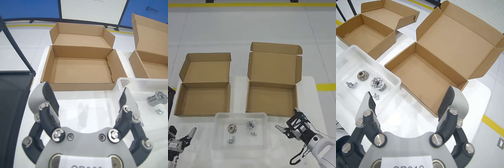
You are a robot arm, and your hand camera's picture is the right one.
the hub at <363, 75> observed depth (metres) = 0.34
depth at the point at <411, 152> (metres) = 0.05
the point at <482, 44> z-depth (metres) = 0.36
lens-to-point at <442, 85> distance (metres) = 0.40
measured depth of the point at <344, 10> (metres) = 1.29
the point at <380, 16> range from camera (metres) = 0.45
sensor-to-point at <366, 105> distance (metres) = 0.09
